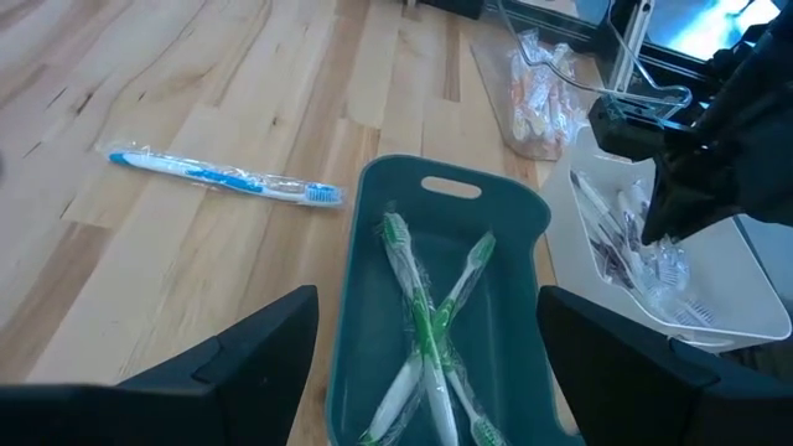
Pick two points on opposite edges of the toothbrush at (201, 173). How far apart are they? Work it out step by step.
Physical size ≈ 18.7 cm
Edge pixels: (109, 156), (342, 199)
Size in pixels = √((342 − 109)² + (199 − 156)²) = 237 px
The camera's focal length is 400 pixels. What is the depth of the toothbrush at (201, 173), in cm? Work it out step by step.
Distance from the camera = focal length × physical size / size in pixels = 400 × 18.7 / 237 = 31.6 cm
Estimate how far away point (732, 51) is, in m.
0.659
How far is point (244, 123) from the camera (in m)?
0.377
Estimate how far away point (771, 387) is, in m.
0.058
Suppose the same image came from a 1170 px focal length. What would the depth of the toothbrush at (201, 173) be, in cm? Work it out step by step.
Distance from the camera = focal length × physical size / size in pixels = 1170 × 18.7 / 237 = 92.3 cm
